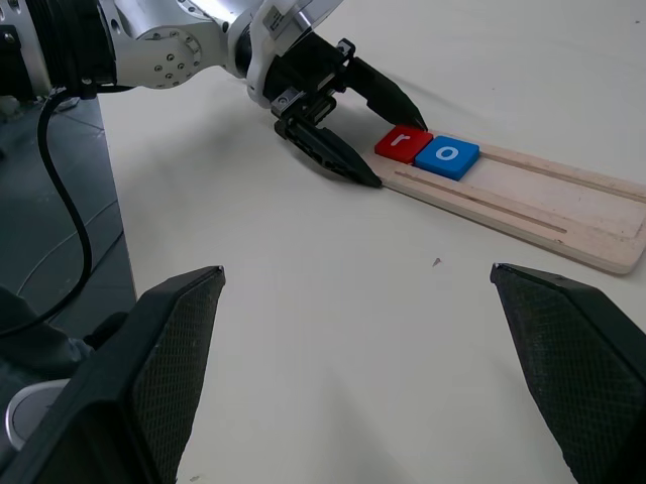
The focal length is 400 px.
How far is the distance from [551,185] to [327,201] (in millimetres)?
141

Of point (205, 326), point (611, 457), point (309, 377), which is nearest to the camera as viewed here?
point (611, 457)

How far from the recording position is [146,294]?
76 millimetres

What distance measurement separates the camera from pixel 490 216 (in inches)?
9.23

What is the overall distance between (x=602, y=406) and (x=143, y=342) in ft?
0.243

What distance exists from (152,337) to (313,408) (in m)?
0.140

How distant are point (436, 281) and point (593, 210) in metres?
0.100

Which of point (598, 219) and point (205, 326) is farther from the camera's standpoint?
point (598, 219)

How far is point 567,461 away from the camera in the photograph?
7.2 cm

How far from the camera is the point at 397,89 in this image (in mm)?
288

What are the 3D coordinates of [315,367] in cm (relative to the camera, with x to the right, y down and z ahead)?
(-0.1, 6.3, 20.0)

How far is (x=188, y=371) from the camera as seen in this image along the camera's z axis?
3.00 inches

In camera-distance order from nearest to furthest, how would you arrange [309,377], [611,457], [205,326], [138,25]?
[611,457] → [205,326] → [309,377] → [138,25]

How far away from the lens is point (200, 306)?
0.279 feet

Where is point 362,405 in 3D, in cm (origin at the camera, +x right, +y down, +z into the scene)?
(2.1, 7.5, 18.3)

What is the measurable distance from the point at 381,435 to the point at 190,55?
0.281 meters

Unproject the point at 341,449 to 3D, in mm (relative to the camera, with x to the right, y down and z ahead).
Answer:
(10, 91, 173)

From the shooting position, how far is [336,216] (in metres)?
0.264

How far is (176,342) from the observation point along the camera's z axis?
70 mm

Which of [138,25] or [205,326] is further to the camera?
[138,25]

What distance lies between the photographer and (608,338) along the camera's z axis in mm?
64

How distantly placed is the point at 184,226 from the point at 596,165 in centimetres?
27.7
